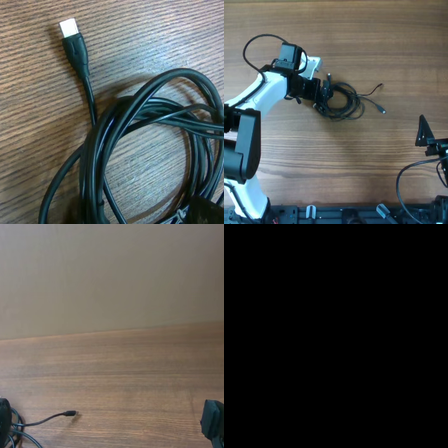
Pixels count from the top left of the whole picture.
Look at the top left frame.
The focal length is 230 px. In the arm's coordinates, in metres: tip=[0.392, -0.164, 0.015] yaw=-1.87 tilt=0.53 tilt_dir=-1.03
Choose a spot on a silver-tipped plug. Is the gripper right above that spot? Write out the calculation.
Silver-tipped plug: at (69, 31)
Going straight down, the gripper lands at: (62, 184)
Gap right in the picture ≈ 0.000 m
Gap up in the picture ≈ 0.077 m
Picture right, in the arm's axes = (cos(yaw), sin(yaw)) = (cos(-1.87), sin(-1.87)) = (-0.295, -0.956)
Picture up, in the arm's axes = (-sin(yaw), cos(yaw)) = (0.956, -0.295)
Move = gap right × picture right + gap up × picture up = 0.000 × (-0.295, -0.956) + 0.077 × (0.956, -0.295) = (0.074, -0.023) m
New position = tip + move = (0.392, -0.164) + (0.074, -0.023) = (0.466, -0.187) m
Length of the move = √(0.074² + (-0.023)²) = 0.077 m
Lined up (within 0.02 m)? 0.077 ≥ 0.02, so no
